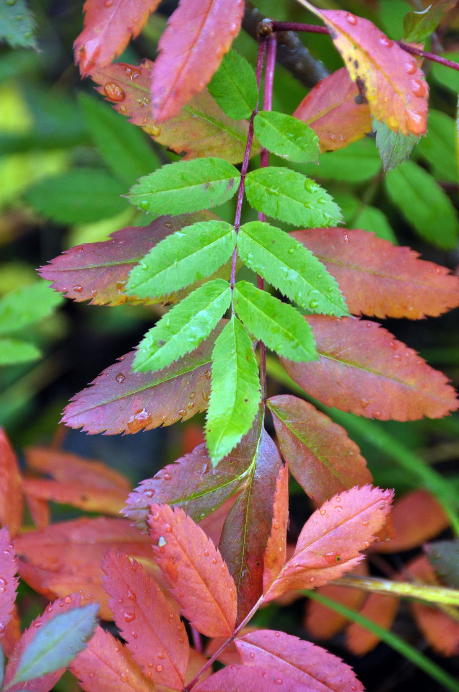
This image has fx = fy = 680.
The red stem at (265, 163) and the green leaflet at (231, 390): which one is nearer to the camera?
The green leaflet
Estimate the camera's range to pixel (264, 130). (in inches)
6.9 in
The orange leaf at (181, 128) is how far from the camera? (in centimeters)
17.4 cm
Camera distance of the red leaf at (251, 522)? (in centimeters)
16.9 cm
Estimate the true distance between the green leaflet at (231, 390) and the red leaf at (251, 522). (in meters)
0.037 m
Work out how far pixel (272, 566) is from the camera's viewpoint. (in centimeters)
16.8 cm
